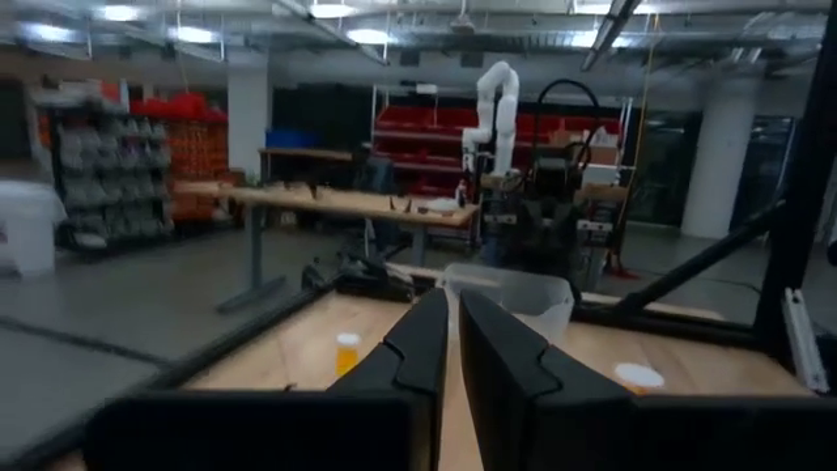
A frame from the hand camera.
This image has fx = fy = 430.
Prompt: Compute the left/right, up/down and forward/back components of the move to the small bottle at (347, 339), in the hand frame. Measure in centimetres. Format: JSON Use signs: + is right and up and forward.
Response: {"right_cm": -9.3, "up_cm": -20.7, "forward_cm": 30.5}

